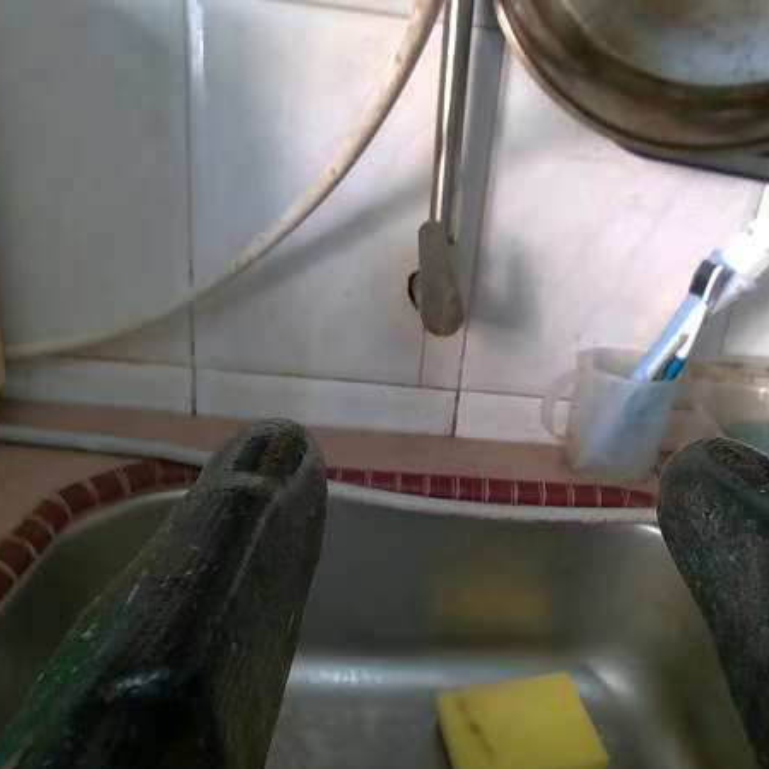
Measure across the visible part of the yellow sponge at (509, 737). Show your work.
Actual span ≈ 9.5 cm
Opposite edges: (446, 749), (589, 724)
Apparent span = √((589 - 446)² + (749 - 724)²) = 145 px
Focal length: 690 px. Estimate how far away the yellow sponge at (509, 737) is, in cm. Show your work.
Distance = focal length · actual span / apparent span = 690 · 9.5 / 145 = 45.2 cm
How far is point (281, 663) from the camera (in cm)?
8.1
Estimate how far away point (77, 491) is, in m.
0.39
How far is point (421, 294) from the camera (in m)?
0.41
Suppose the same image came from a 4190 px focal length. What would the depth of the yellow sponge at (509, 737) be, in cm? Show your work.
Distance = focal length · actual span / apparent span = 4190 · 9.5 / 145 = 274.5 cm
